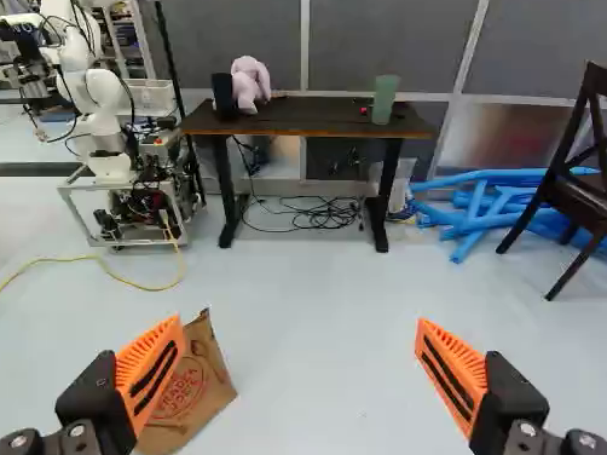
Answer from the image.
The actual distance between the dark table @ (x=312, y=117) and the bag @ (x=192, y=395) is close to 1.192 meters.
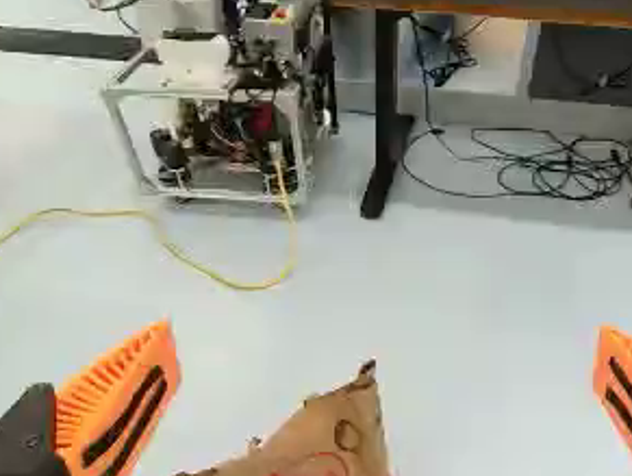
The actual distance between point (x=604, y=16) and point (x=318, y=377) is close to 0.967 meters.
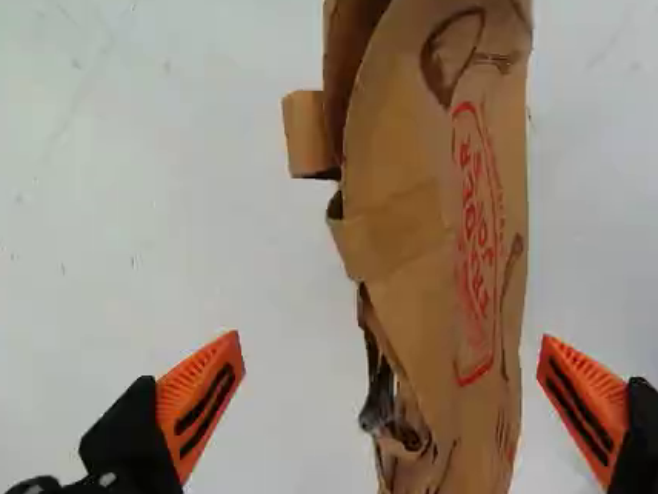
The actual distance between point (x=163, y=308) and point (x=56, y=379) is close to 0.230 meters.
